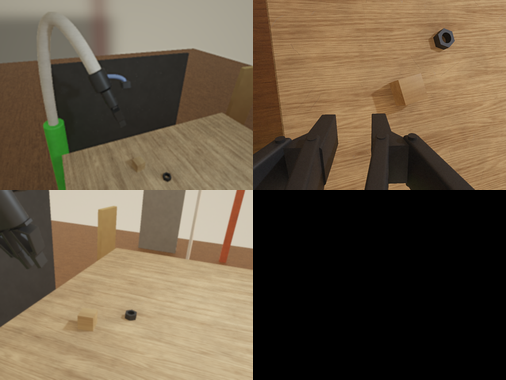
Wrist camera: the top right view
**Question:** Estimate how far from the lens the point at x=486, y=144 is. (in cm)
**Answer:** 32.4

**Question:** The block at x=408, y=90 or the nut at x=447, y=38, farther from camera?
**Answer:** nut

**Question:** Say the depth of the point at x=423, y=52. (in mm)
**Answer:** 299

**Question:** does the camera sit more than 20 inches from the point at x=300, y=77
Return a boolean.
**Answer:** False

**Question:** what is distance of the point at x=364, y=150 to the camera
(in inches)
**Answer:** 10.4

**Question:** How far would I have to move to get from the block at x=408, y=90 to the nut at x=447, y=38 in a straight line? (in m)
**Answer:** 0.119

